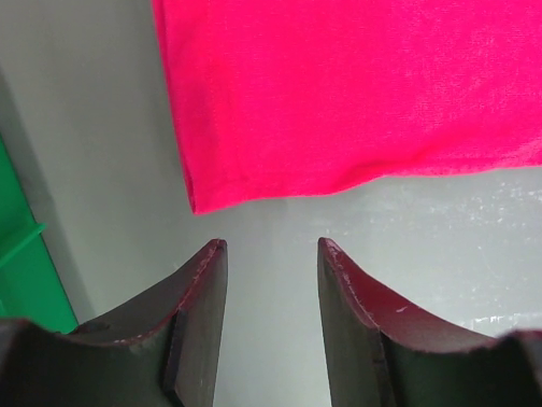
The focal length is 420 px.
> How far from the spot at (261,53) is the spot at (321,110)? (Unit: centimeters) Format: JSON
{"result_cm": 3.0}
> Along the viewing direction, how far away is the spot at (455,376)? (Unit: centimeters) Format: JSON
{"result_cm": 4.3}
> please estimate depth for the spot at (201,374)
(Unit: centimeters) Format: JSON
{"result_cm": 9.8}
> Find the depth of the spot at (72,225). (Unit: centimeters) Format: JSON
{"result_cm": 18.7}
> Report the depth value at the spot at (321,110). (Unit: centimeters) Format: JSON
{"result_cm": 16.0}
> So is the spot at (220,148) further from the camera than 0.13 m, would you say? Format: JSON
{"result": true}
